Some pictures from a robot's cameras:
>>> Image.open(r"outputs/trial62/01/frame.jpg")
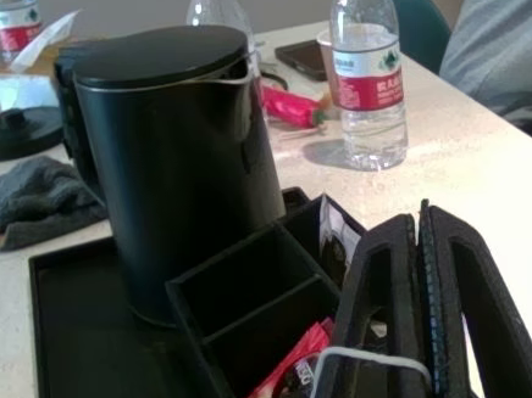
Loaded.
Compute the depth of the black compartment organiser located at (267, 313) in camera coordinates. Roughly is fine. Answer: 18 inches
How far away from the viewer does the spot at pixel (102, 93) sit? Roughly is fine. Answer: 20 inches
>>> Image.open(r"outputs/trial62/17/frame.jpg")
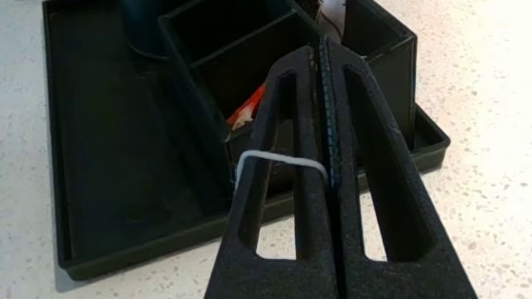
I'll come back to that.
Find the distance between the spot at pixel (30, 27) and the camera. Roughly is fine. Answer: 24 inches
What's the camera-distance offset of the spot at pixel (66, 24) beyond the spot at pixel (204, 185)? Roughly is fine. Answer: 8 inches
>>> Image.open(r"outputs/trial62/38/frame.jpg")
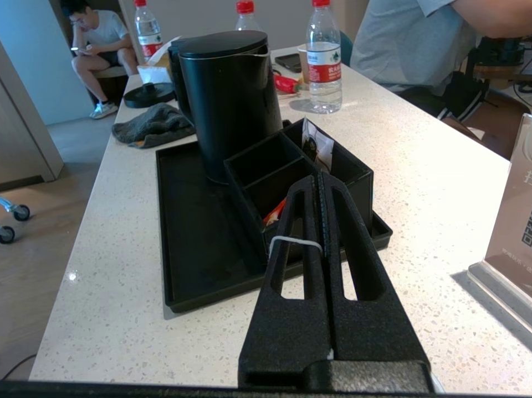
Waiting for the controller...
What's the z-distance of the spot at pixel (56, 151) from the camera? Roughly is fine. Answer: 101 inches
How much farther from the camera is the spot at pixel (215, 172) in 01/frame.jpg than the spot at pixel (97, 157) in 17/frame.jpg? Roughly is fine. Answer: 4 inches
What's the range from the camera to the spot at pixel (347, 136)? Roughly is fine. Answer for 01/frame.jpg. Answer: 30 inches
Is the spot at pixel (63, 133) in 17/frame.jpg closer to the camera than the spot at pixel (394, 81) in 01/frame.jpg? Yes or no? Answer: Yes
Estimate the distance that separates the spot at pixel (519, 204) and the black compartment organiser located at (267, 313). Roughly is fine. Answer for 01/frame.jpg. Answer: 12 inches
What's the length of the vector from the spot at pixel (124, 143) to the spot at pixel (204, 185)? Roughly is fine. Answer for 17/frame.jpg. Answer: 3 inches
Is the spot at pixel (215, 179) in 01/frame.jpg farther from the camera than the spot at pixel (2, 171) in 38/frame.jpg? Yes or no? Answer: No
